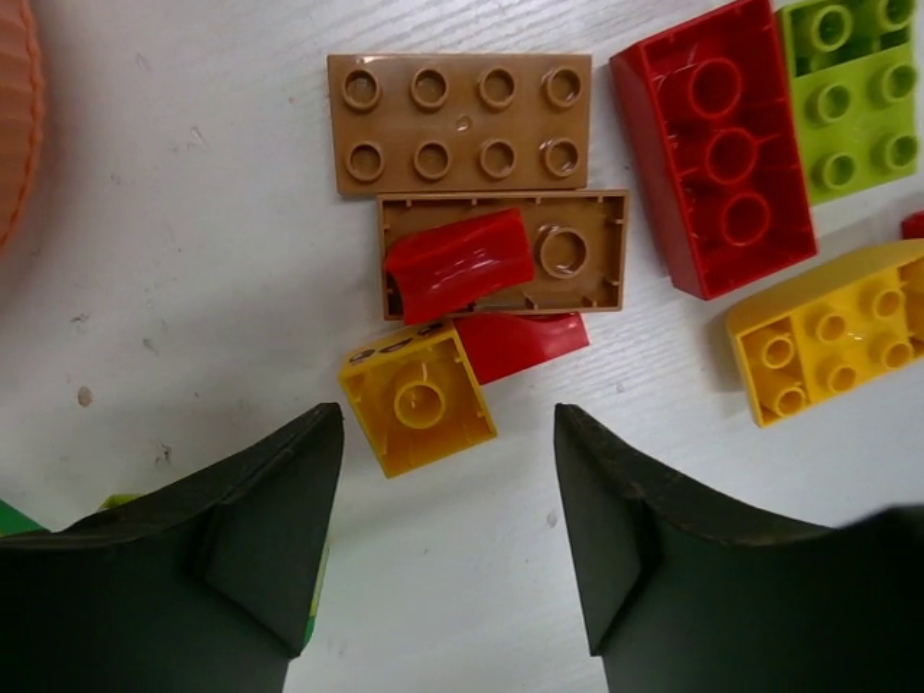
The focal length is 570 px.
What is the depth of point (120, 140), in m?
0.138
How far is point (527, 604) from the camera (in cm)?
19.5
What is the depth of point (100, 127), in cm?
13.7
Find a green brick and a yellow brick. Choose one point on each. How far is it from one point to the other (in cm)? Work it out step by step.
Green brick: pixel (848, 49), depth ≈ 13.5 cm
Yellow brick: pixel (839, 325), depth ≈ 15.2 cm
Difference in the image plane ≈ 6.6 cm
Depth difference = 15.2 − 13.5 = 1.7 cm
Straight-line distance = √(difference in the image plane² + depth difference²) = √(6.6² + 1.7²) = 6.8 cm
